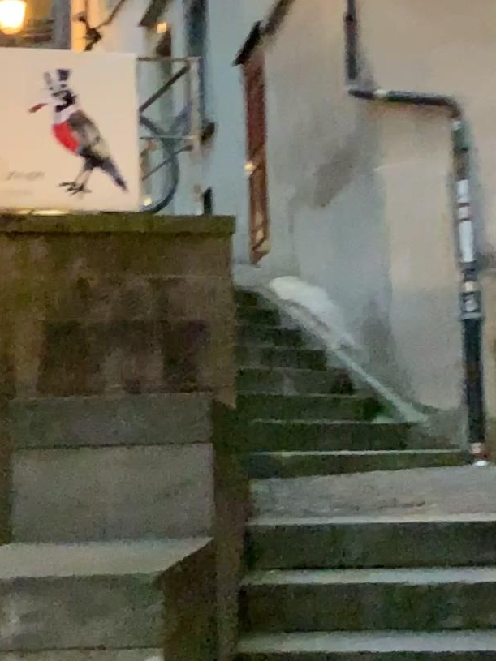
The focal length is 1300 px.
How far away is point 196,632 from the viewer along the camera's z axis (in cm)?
272

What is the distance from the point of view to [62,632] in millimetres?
2081

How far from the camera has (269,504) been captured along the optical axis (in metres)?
4.59

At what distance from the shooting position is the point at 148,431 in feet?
10.2

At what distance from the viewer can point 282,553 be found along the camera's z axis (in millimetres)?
4255

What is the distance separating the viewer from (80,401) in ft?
10.5

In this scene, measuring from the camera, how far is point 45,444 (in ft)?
10.3
